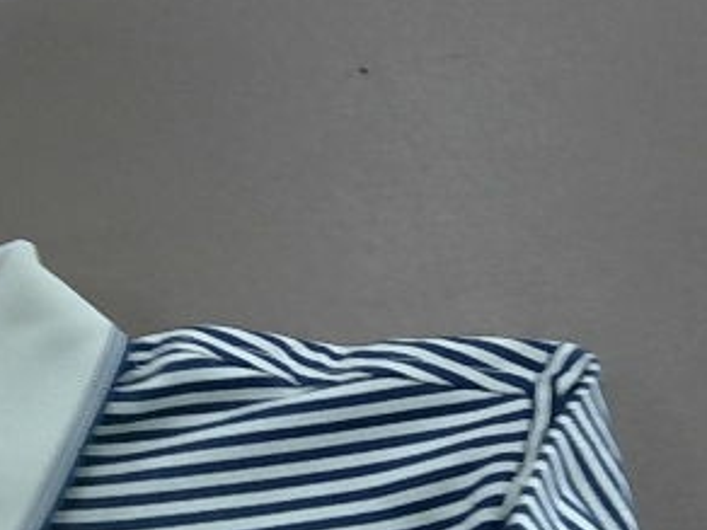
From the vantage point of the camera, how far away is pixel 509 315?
0.31m

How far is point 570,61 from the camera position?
36.5 cm

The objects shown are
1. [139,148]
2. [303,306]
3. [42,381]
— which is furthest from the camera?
[139,148]

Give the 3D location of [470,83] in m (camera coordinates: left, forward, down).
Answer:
(-0.037, 0.359, -0.056)

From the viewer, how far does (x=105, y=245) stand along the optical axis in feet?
1.06

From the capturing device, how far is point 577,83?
36.0 centimetres

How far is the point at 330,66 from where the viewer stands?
1.187ft

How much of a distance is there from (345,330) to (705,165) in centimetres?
12.2

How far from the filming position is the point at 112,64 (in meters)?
0.36

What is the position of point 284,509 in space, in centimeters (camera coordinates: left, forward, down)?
(1.7, 27.7, 6.1)

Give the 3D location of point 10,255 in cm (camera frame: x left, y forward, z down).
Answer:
(9.1, 29.7, -0.2)

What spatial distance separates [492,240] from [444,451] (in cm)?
7.3

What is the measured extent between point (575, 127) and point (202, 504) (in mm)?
164

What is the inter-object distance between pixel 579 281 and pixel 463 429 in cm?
6.3

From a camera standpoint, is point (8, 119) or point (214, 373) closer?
point (214, 373)

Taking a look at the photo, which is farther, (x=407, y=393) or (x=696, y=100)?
(x=696, y=100)

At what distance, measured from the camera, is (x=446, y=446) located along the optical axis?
0.925 ft

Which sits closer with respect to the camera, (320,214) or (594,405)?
(594,405)

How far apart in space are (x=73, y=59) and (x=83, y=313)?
0.345 feet

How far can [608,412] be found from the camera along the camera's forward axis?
297mm

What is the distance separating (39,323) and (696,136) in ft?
0.66

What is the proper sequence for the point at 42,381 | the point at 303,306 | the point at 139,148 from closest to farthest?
the point at 42,381 < the point at 303,306 < the point at 139,148

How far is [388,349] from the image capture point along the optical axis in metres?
0.30
